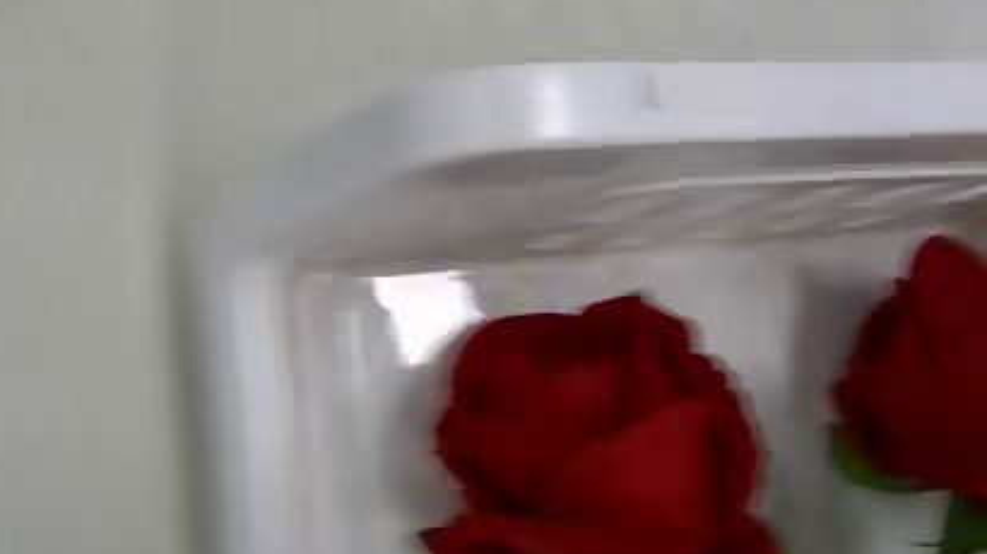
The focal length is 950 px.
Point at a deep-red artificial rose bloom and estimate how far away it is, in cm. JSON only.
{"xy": [612, 468], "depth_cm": 19.9}
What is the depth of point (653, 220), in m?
0.234
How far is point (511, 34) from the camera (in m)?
0.286
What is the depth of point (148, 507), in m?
0.242
